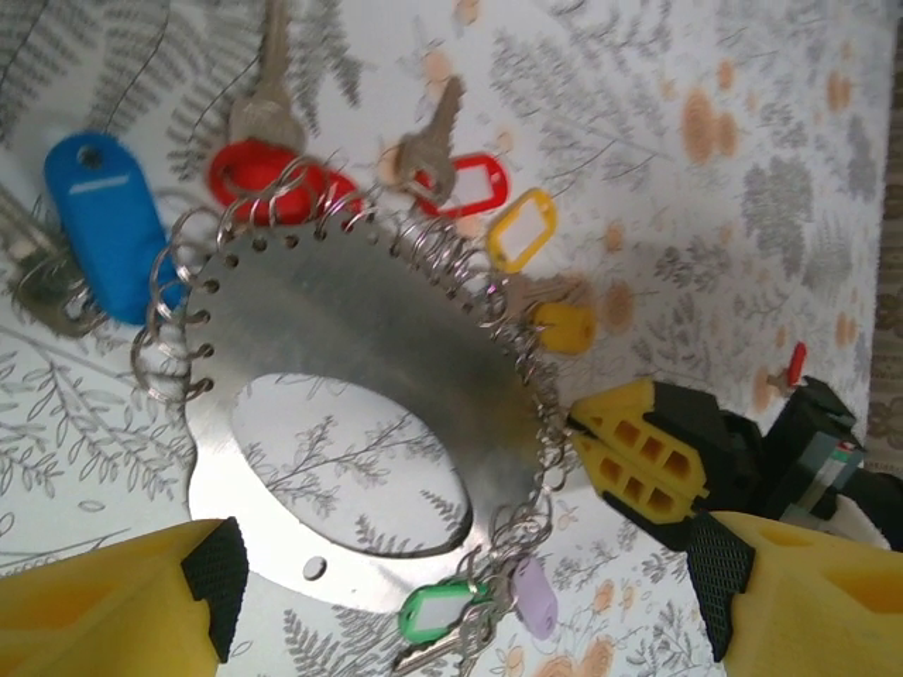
Tell me how far the end effector's fingertips are from the blue key at (102,196). A rough figure will do.
5 inches
fingers to the red tag at (481,186) how far
A rough figure will do.
6 inches
